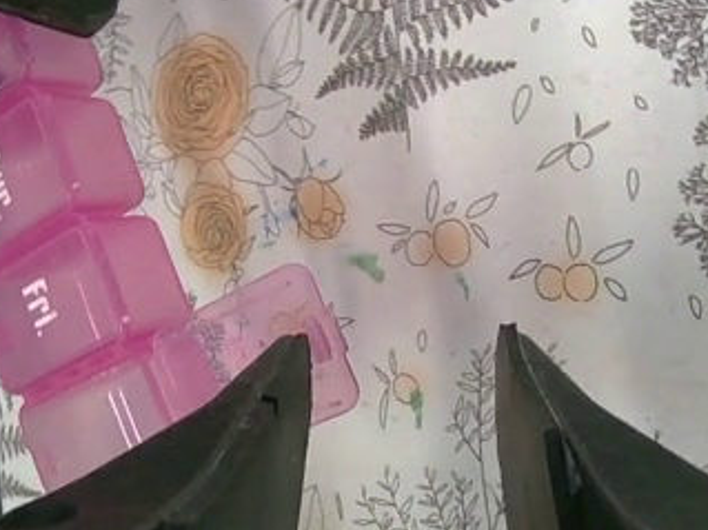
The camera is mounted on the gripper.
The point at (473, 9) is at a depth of 23 cm.
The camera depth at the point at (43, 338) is 18 cm.
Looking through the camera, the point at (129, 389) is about 17 cm away.
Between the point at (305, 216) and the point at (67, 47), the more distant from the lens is the point at (305, 216).
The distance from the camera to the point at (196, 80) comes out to 28 cm.
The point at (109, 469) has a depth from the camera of 9 cm.
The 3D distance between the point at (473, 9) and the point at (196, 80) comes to 10 cm.
